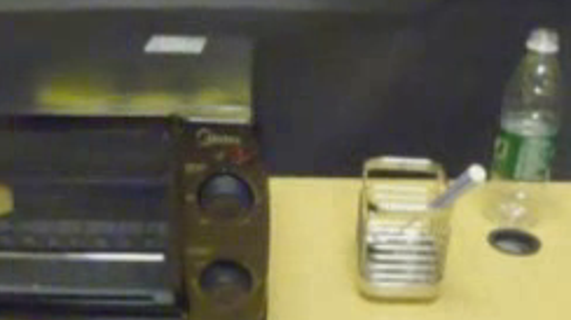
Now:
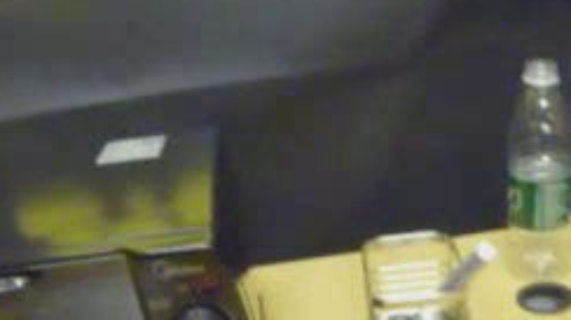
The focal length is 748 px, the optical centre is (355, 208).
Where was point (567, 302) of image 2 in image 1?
[533, 249]
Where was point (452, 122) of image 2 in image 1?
[453, 80]
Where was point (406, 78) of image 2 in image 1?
[419, 31]
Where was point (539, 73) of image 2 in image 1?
[542, 41]
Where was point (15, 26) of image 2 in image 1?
out of view
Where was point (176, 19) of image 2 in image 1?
out of view
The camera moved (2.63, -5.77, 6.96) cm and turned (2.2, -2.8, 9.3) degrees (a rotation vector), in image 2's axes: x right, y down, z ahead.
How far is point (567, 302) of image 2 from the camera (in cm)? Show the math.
Match in image 1: (533, 249)
Lens distortion: too large to triangulate
Estimated depth ≈ 64.8 cm
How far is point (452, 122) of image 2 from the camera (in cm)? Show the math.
Match in image 1: (453, 80)
Lens distortion: too large to triangulate
Estimated depth ≈ 84.7 cm
